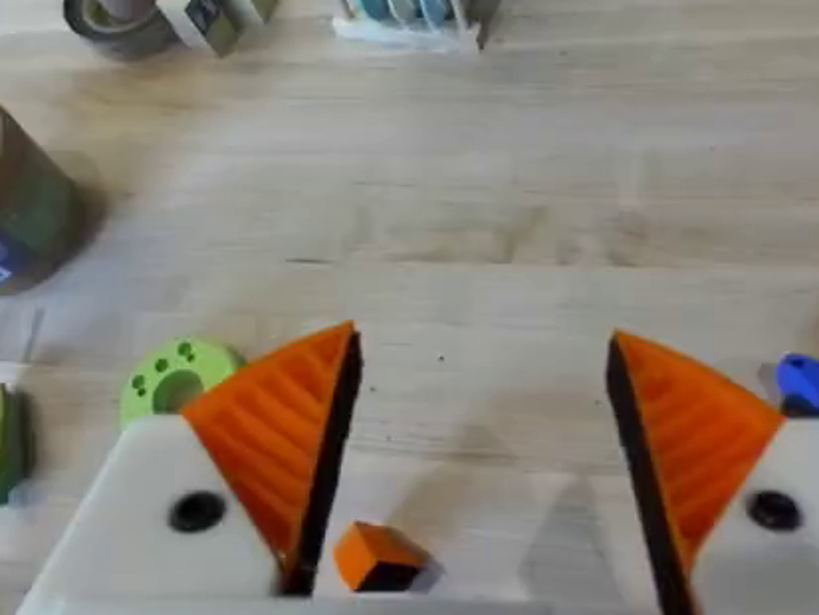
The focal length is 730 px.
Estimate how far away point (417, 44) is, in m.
0.577
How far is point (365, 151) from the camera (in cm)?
55.1
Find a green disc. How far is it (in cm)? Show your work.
Position in the image: (193, 364)
Edges: (119, 414), (218, 345)
Apparent span = √((218 − 119)² + (414 − 345)²) = 121 px
True span ≈ 8.7 cm
Distance from the camera = focal length × true span / apparent span = 730 × 8.7 / 121 = 52.5 cm
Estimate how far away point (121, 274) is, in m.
0.557
